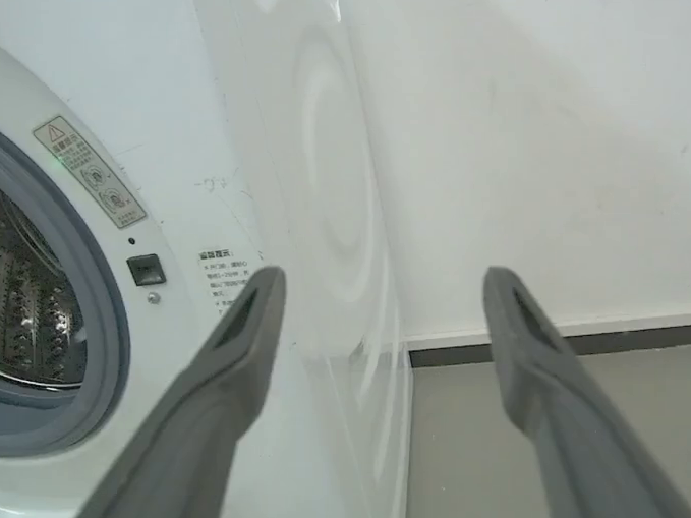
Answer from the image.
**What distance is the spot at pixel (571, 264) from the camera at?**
about 82.3 cm

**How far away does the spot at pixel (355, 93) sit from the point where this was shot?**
about 69.2 cm

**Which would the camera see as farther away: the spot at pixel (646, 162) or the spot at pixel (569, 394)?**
the spot at pixel (646, 162)

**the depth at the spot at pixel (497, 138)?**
about 76.2 cm

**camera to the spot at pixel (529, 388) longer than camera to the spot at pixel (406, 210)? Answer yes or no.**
no

